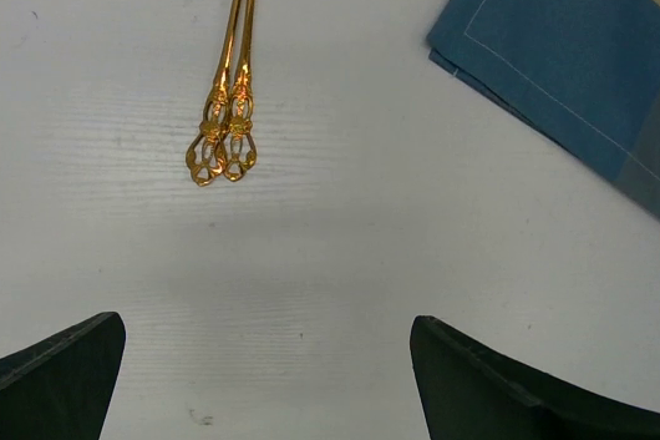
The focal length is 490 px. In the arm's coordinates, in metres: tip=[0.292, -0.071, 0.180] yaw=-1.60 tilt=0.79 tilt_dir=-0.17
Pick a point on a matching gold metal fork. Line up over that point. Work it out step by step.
Matching gold metal fork: at (228, 153)
Going straight down, the gripper lands at: (240, 269)
Gap right in the image ≈ -0.007 m
Gap up in the image ≈ 0.073 m
Image right, in the arm's axes = (cos(yaw), sin(yaw)) = (cos(-1.60), sin(-1.60)) = (-0.029, -1.000)
Image up, in the arm's axes = (-sin(yaw), cos(yaw)) = (1.000, -0.029)
Move = gap right × image right + gap up × image up = -0.007 × (-0.029, -1.000) + 0.073 × (1.000, -0.029) = (0.073, 0.005) m
Target = tip + move = (0.292, -0.071) + (0.073, 0.005) = (0.365, -0.066) m
Distance to move = √(0.073² + 0.005²) = 0.073 m
Lined up before the move (within 0.02 m)? 0.073 ≥ 0.02, so no
